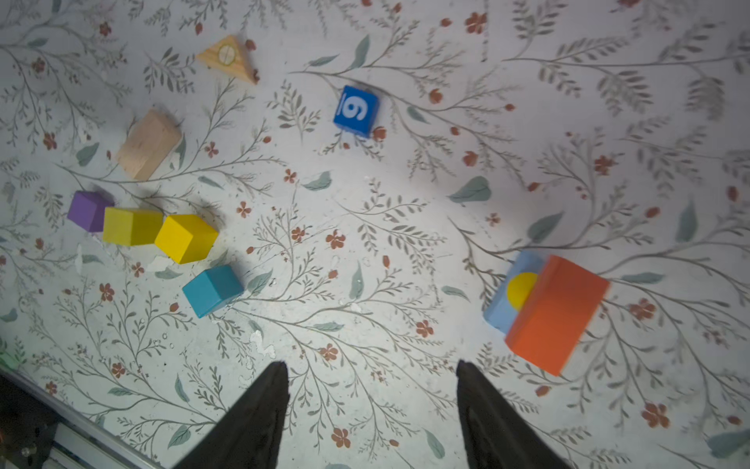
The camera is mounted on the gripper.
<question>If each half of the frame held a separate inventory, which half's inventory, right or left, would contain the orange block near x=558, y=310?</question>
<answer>Right.</answer>
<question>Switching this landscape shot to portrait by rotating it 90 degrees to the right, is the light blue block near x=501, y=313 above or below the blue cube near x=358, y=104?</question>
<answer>Below.</answer>
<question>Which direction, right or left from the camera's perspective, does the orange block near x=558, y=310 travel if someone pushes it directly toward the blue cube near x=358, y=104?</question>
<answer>Left.</answer>
